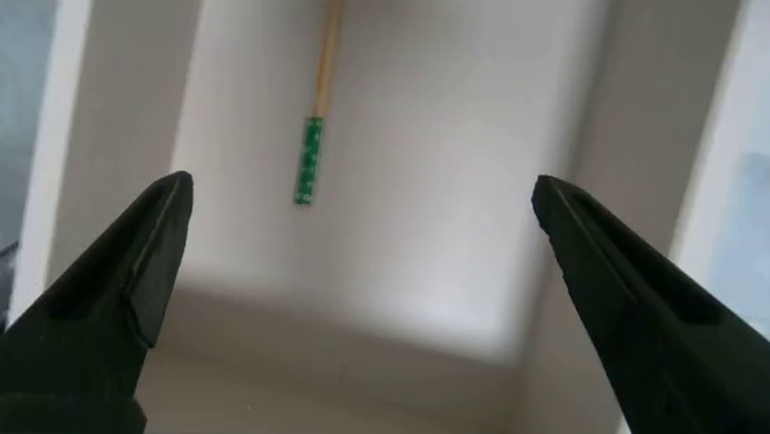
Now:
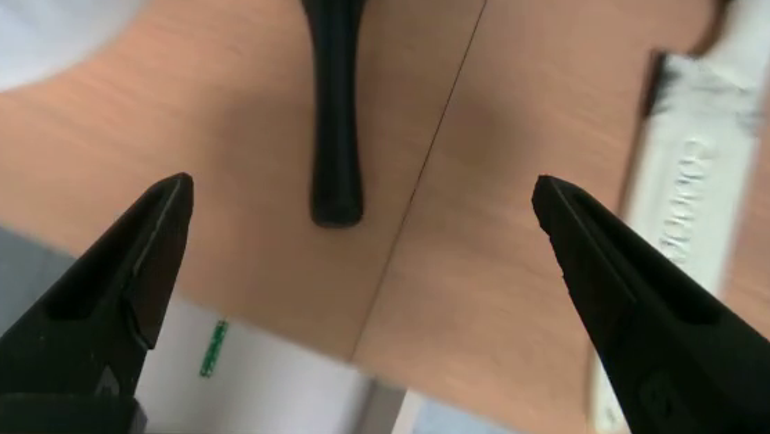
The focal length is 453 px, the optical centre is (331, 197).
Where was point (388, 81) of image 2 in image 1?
out of view
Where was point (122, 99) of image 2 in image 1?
out of view
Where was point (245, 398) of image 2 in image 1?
[359, 233]
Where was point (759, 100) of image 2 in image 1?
out of view
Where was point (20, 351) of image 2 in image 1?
on the gripper
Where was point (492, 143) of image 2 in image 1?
out of view
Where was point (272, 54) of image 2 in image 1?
out of view
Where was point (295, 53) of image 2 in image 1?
out of view
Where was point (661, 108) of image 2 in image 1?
out of view
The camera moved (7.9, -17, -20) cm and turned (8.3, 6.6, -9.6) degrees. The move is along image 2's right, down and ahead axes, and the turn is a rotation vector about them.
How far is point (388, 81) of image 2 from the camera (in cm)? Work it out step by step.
Same point in image 1: out of view, so can't triangulate
Depth ~ 20.4 cm
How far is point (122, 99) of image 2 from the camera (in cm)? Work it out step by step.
Same point in image 1: out of view, so can't triangulate
Depth ~ 19.5 cm
